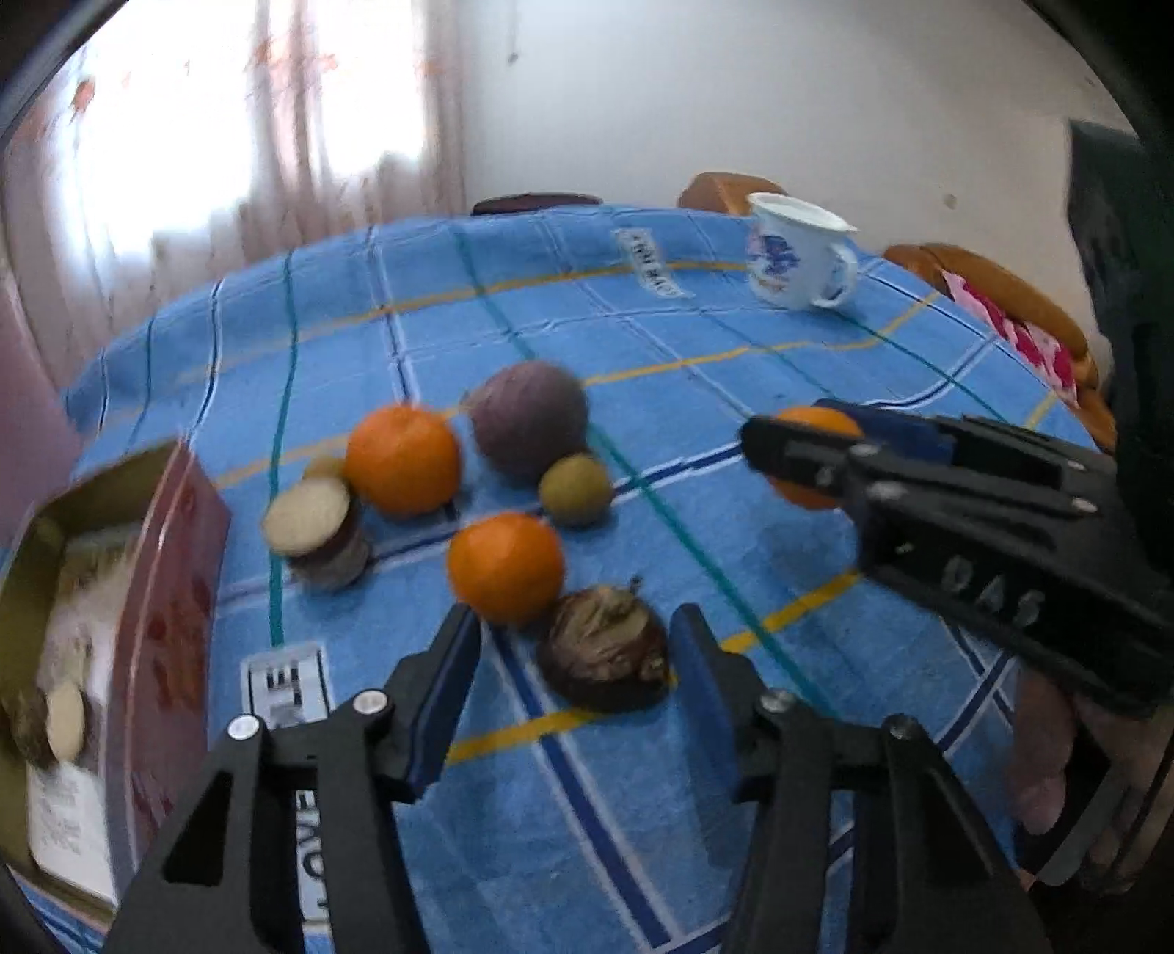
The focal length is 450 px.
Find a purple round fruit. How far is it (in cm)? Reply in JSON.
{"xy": [529, 418], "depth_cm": 16.3}
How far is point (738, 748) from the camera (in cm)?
6.5
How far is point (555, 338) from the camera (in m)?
0.280
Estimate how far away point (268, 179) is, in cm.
79.9
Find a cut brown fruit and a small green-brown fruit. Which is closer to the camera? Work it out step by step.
Cut brown fruit: pixel (318, 531), depth ≈ 13.2 cm
Small green-brown fruit: pixel (577, 487), depth ≈ 16.2 cm
Depths: 13.2 < 16.2
Closer: cut brown fruit
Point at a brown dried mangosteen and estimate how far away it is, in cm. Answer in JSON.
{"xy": [604, 649], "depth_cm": 11.4}
